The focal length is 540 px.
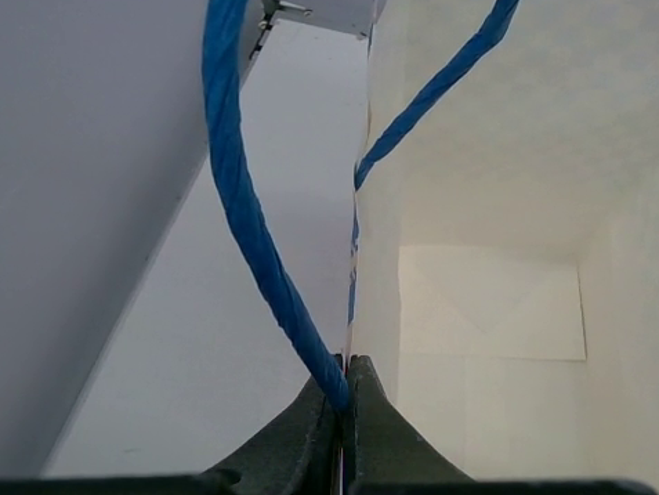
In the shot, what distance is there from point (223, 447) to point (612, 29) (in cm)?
35.8

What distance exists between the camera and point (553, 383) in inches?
14.60

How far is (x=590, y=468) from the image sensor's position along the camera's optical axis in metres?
0.35

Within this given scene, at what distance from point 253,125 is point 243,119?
0.01m

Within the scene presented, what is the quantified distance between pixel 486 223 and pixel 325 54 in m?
0.26

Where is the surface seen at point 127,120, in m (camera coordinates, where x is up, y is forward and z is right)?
(0.100, 0.445, -0.159)

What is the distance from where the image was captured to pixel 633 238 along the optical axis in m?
0.31

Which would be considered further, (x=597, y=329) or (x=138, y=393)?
(x=138, y=393)

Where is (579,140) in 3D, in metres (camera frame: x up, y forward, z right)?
(0.060, 0.292, 0.140)

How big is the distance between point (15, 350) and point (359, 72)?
14.66 inches

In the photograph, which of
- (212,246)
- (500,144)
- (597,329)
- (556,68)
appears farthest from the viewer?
(212,246)

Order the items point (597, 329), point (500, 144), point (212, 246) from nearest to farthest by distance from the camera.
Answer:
point (500, 144)
point (597, 329)
point (212, 246)

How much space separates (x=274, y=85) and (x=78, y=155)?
0.661 ft

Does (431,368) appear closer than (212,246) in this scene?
Yes

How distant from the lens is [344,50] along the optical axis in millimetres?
541

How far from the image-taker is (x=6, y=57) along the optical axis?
33.1 centimetres

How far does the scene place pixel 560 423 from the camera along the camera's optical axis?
1.186 feet

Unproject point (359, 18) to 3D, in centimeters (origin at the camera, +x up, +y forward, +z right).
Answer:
(23.3, 55.7, 3.2)

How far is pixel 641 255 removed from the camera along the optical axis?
30.1cm

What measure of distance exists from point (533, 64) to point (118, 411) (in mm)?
373

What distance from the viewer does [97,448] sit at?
0.41 m

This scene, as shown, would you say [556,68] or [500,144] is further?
[500,144]

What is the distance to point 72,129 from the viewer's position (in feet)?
1.28
